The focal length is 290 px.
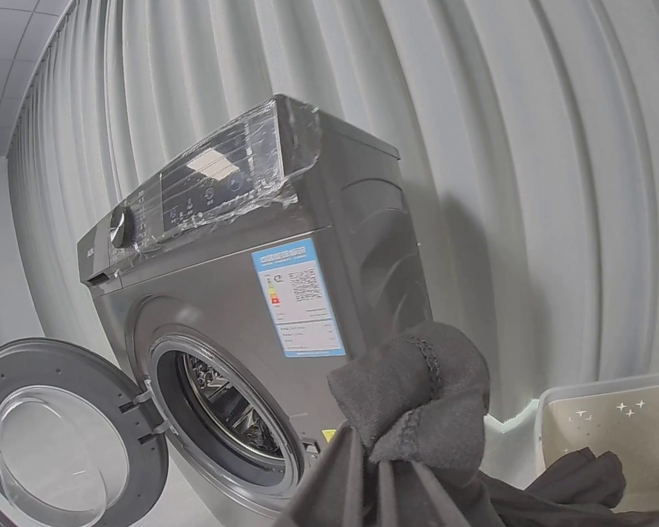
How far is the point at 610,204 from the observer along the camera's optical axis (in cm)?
50.9

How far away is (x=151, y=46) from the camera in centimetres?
96.4

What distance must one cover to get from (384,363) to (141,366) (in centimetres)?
60.9

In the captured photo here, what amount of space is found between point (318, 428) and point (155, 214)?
322 millimetres

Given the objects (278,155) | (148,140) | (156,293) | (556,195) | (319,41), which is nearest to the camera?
(278,155)

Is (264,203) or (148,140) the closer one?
(264,203)

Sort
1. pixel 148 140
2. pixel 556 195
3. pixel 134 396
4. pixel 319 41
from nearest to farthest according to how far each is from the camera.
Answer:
pixel 134 396 → pixel 556 195 → pixel 319 41 → pixel 148 140

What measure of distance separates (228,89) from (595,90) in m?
1.063

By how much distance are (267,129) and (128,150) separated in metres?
1.313

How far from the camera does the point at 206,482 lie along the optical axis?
1.721ft

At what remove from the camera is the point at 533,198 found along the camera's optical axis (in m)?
0.621

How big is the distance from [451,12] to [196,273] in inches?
33.00

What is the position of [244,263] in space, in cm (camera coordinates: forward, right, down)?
(27.9, -8.3, 0.0)

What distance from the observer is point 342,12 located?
0.625m

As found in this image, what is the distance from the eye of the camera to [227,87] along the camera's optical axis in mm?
857

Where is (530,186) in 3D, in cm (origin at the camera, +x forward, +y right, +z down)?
(61.8, 50.9, -20.3)

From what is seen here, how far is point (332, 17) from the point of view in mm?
666

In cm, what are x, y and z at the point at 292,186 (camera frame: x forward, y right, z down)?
(23.1, -3.0, -6.3)

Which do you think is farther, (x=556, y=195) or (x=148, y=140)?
(x=148, y=140)

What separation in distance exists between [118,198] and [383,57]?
50.74 inches

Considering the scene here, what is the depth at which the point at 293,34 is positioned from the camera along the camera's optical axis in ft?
2.367

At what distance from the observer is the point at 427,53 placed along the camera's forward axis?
0.601 meters

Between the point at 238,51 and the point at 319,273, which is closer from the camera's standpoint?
the point at 319,273
